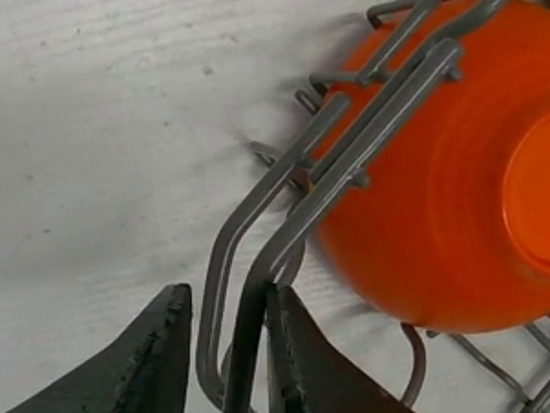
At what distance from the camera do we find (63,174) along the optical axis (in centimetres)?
21.9

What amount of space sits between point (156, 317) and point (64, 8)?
0.120 metres

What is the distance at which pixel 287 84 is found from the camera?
0.234 m

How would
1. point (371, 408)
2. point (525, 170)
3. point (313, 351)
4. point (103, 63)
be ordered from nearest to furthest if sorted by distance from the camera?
point (371, 408)
point (313, 351)
point (525, 170)
point (103, 63)

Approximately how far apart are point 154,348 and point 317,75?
0.449ft

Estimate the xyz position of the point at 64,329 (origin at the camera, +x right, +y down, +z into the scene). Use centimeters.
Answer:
(-6.8, 4.0, 22.7)

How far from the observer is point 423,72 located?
14.5 centimetres

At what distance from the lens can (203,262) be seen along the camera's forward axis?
236mm

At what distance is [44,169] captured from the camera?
218mm

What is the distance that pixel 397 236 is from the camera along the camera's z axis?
0.659ft

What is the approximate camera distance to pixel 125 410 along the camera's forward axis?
0.289 ft

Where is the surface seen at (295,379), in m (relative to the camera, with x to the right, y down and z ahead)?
(0.003, 0.025, 0.104)

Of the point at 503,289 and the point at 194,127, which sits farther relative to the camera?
the point at 194,127

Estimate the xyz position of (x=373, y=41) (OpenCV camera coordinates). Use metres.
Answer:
(0.031, -0.051, 0.223)

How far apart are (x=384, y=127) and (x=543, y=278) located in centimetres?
8.2

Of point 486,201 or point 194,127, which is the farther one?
point 194,127

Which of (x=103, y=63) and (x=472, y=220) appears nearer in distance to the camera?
(x=472, y=220)

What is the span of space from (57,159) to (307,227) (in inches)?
4.19

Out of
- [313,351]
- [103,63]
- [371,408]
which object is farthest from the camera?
[103,63]

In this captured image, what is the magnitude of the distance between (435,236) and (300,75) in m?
0.074

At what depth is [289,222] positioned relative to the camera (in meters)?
0.144

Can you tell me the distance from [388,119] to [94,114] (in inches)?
4.27

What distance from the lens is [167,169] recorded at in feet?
0.748
